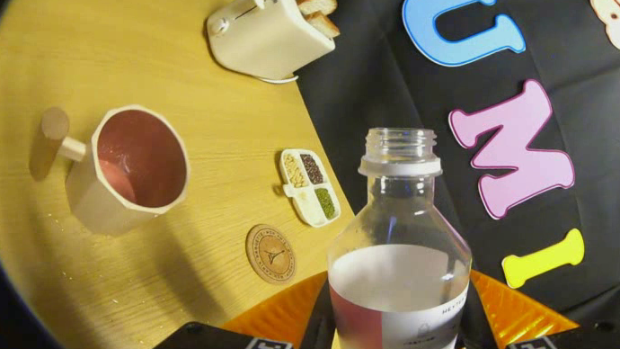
The surface at (405, 259) is how far from the surface at (492, 139) in centimetres? Leave out the unit.

70.3

The surface at (351, 79) is how far from the surface at (347, 141) in centimetres? Leave out the unit.

19.3

The surface at (318, 283) is how far from the surface at (571, 251) in centimetres? Leave out the unit.

90.5

The surface at (318, 283) or the surface at (502, 34): which one is nearer the camera?

surface at (318, 283)

Hey, which is nearer the camera, the surface at (405, 259) or the surface at (492, 139)?

surface at (405, 259)

How far is the surface at (571, 251) from where the picture was taken in centimetres? Leave out the unit.

59.5

So how far away from us is the surface at (347, 141) in this picture in centimetres? Leave out the unit.

78.2

